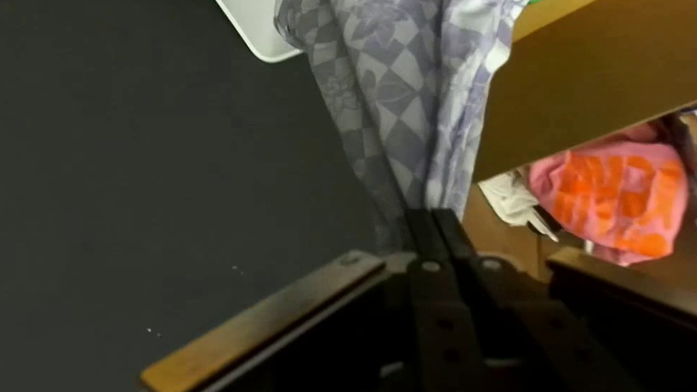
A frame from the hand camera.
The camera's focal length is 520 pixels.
From the camera, how far is point (215, 345) (m)? Answer in JSON.
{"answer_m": 0.095}
How far does the camera sit from point (52, 340) (m)? Answer in JSON.
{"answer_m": 0.447}
hey which is further back, point (666, 25) or point (67, 240)
Answer in JSON.
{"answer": "point (666, 25)"}
camera to point (673, 12) distance pls
(Unit: m) Answer in JSON.
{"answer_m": 0.614}
Please tell me the depth of point (273, 198) as seen from the camera. (Unit: m) Answer in JSON.
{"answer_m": 0.615}
How far into the scene is point (274, 102), counting from the camera (m)? Answer in JSON.
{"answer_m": 0.661}
Find the real distance, not the image one, between point (274, 102) and point (673, 12). (Unit: m) Answer in JSON.
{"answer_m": 0.488}
